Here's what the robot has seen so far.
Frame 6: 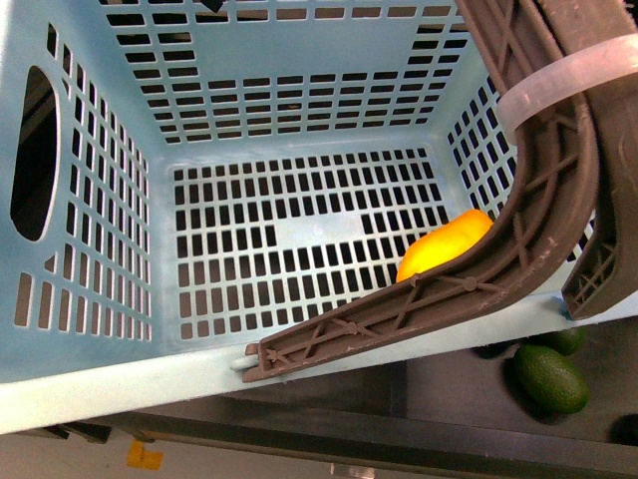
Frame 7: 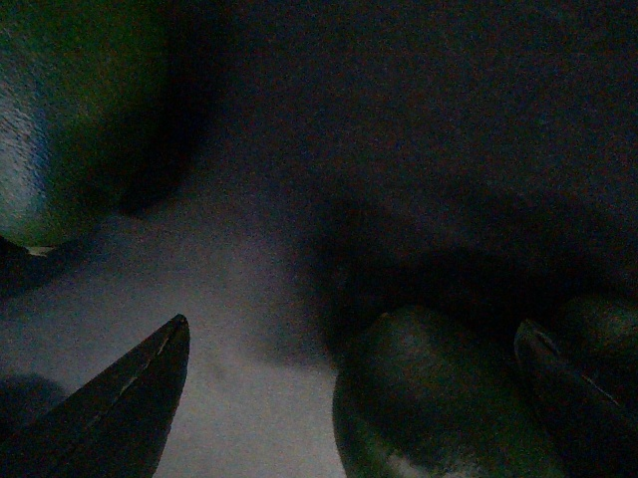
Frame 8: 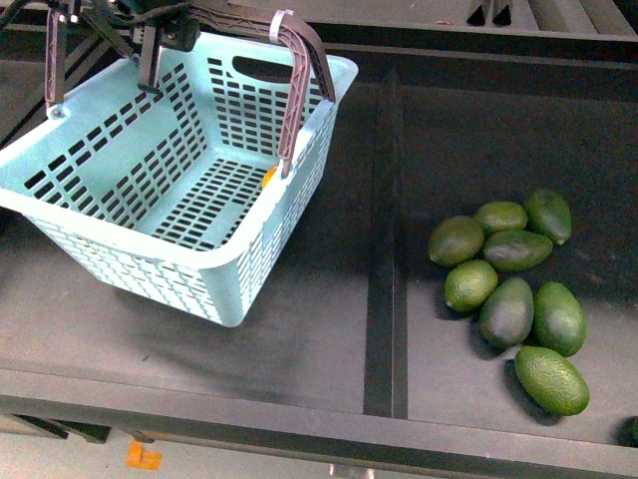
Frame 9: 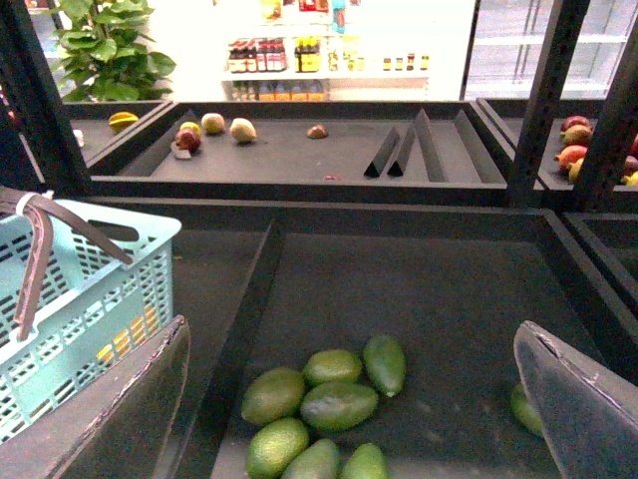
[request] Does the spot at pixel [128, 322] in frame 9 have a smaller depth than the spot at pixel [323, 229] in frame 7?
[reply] No
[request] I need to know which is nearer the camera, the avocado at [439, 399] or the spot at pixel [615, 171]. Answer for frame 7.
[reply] The avocado at [439, 399]
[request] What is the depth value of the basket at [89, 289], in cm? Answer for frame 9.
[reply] Roughly 43 centimeters
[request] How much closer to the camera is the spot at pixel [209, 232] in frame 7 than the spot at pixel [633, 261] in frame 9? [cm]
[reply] 66 centimeters
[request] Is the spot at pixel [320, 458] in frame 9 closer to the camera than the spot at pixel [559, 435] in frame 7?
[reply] No
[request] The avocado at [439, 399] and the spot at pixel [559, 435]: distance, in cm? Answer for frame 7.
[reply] Roughly 3 centimeters
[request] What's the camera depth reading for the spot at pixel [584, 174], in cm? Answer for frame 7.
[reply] Roughly 13 centimeters
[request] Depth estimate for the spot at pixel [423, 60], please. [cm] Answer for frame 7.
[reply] Roughly 13 centimeters
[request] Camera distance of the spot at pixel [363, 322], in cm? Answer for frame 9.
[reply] Roughly 67 centimeters
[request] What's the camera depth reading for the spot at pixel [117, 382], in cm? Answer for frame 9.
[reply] Roughly 7 centimeters
